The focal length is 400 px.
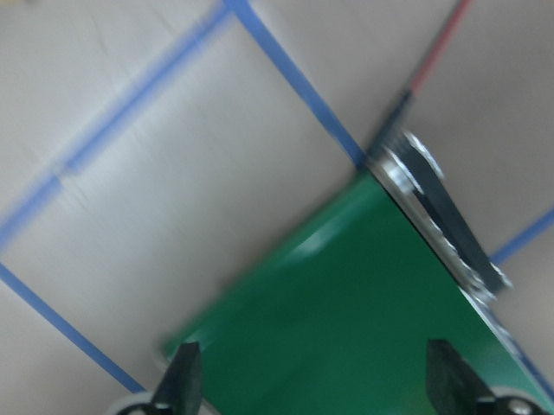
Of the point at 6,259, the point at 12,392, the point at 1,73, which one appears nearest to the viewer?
the point at 1,73

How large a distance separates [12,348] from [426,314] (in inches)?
11.91

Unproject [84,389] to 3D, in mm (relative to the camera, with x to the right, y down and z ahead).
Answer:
(-152, 141, 312)

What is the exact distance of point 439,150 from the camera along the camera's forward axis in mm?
270

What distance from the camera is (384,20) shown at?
247 mm

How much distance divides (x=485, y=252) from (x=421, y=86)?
0.419 feet

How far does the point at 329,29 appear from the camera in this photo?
248mm

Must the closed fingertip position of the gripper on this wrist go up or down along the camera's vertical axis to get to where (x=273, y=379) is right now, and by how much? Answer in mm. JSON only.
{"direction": "down", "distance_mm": 61}

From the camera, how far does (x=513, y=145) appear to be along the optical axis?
0.270m

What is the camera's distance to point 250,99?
258mm

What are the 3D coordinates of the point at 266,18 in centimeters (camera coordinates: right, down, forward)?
(-0.8, -11.7, 24.5)

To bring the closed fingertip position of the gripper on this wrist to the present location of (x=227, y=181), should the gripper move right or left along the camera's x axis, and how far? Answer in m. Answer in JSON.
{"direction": "left", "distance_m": 0.048}

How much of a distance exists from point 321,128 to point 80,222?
17.7 centimetres

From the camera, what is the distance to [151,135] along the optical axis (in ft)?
0.859

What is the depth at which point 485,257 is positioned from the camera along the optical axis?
27.3 centimetres

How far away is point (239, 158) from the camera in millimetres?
268

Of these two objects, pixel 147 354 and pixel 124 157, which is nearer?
pixel 124 157

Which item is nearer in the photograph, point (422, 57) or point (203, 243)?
point (422, 57)

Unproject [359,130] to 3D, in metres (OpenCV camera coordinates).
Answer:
(0.053, -0.052, 0.265)

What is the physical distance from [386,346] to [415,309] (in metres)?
0.032

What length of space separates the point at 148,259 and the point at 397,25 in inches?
8.92

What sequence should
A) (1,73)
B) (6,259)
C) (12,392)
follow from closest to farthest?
(1,73)
(6,259)
(12,392)

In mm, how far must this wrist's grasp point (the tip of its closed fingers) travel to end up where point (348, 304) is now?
111

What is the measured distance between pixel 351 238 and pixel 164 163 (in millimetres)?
132

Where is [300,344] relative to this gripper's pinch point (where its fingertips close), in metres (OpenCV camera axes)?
(0.002, 0.035, 0.113)

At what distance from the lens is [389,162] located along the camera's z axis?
0.861 ft
